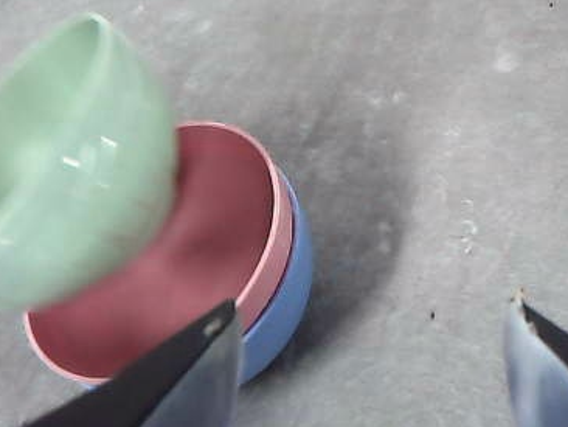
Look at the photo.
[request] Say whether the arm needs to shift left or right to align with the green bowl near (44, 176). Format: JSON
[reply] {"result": "left"}
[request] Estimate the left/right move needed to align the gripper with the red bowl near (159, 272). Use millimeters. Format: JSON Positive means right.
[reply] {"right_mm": -129}
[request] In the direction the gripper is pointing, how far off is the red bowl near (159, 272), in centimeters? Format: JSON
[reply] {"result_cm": 26.0}
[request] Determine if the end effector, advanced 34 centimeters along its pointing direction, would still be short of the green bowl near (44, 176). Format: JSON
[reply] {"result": false}
